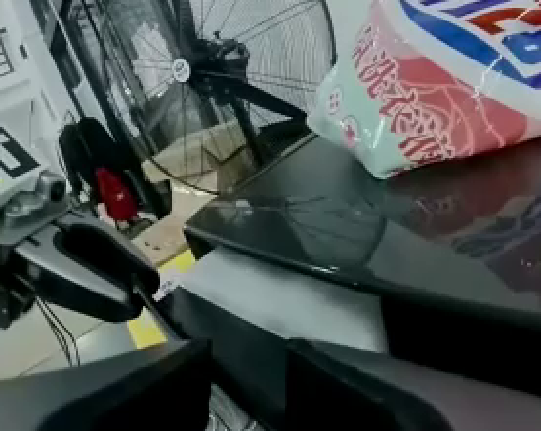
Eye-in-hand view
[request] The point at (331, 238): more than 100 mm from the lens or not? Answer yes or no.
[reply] yes
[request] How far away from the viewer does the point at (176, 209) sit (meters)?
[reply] 1.571 m
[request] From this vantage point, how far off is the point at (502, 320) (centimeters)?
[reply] 7.8 cm
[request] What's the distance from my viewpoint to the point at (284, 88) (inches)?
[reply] 27.7 in
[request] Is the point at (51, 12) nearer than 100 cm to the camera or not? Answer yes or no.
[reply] no
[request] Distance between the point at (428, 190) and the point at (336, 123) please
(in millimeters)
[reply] 91 mm
